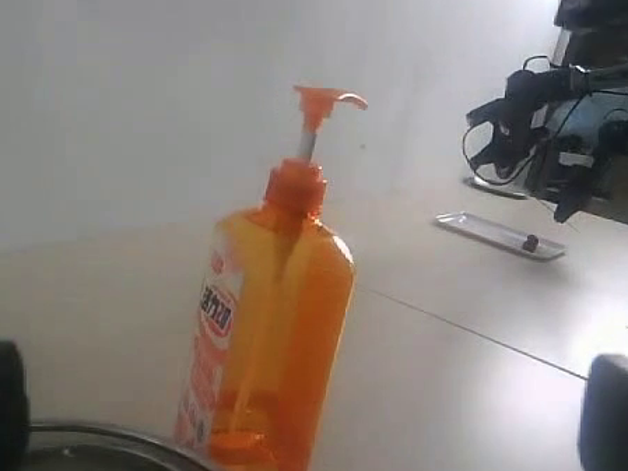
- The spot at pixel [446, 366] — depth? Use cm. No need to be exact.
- About 73 centimeters.
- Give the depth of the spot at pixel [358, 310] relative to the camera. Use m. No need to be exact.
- About 0.84 meters.
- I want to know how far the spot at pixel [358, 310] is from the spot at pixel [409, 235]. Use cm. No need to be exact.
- About 41 centimeters.
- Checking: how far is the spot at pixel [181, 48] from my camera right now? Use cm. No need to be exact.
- About 90 centimeters.
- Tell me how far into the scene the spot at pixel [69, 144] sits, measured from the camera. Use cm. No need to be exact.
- About 81 centimeters.
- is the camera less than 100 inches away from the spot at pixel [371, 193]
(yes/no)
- Yes.
